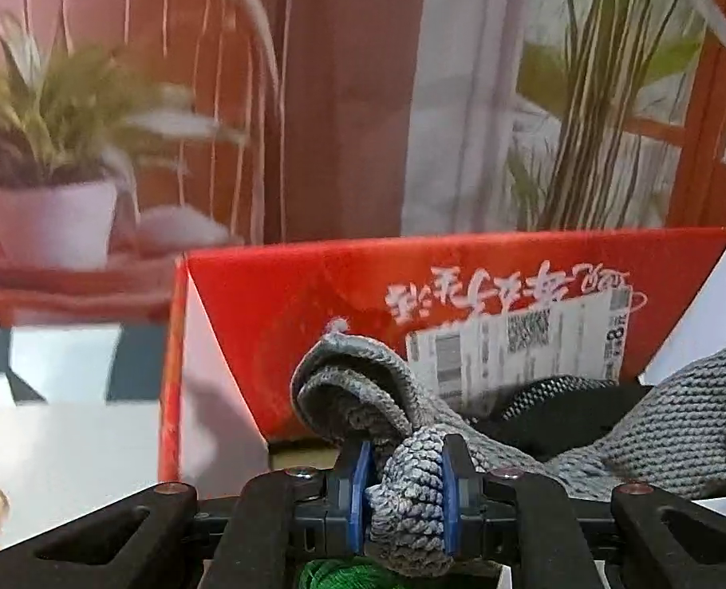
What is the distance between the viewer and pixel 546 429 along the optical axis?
28.2 centimetres

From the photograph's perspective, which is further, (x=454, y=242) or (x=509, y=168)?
(x=509, y=168)

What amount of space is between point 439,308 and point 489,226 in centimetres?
28.8

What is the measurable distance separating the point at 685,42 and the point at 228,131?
0.41 meters

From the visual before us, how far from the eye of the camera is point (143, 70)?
42.2 cm

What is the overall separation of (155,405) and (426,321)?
17.6cm

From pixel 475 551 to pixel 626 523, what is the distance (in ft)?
0.09

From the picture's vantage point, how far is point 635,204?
54.2 centimetres

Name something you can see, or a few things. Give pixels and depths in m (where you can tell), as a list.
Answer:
- open red cardboard box (475, 277): 0.272 m
- grey knitted cloth (667, 428)
- pink backdrop (53, 84): 0.412 m

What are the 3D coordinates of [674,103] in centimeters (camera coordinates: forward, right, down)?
(48.6, 29.1, -18.2)

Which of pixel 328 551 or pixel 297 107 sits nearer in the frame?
pixel 328 551

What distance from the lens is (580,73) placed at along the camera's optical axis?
18.39 inches

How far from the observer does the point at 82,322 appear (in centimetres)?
53.4

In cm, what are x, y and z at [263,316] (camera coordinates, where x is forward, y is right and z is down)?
(26.0, -4.4, 1.0)

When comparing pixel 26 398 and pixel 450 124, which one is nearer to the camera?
pixel 26 398

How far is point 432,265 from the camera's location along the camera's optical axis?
0.26 meters

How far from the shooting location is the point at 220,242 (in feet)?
1.70

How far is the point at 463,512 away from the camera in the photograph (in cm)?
9.6
